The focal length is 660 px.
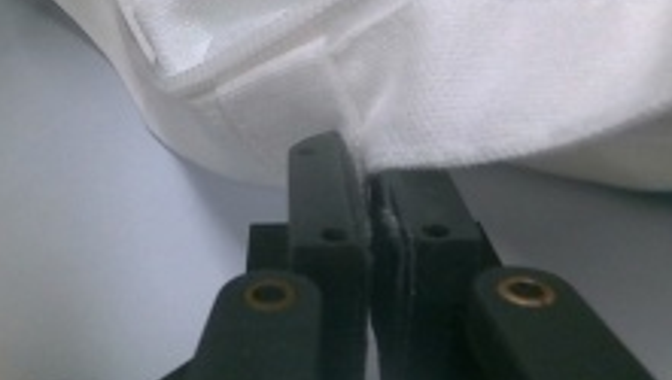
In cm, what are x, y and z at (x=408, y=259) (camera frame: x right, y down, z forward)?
(0.9, 0.8, 8.1)

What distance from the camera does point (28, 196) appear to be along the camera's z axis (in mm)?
228

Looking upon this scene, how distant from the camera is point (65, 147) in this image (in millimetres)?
235

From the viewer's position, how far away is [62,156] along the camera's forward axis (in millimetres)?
233

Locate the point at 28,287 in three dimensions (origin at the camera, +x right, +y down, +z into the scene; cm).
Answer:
(-9.8, 3.1, 20.7)

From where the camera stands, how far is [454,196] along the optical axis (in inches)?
3.53

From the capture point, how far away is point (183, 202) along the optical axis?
20.6cm

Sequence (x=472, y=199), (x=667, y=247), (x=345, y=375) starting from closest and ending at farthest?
(x=345, y=375) < (x=667, y=247) < (x=472, y=199)

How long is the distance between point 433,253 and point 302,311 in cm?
1.8

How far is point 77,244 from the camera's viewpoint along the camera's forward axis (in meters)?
0.210

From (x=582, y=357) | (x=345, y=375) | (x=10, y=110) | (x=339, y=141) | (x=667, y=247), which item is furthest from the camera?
(x=10, y=110)

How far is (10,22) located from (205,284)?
0.592 ft

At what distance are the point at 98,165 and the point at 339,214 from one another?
163 mm

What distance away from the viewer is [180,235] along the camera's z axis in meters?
0.200

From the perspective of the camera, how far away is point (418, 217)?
0.277ft

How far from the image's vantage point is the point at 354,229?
8.2 cm

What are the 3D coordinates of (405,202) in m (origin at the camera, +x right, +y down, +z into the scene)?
(0.009, 0.001, 0.088)

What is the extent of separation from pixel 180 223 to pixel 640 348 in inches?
5.01

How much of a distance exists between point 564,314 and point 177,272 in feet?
0.468

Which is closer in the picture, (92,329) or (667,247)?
(667,247)

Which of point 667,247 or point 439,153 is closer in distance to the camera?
point 439,153

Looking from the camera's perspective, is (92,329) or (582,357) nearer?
(582,357)
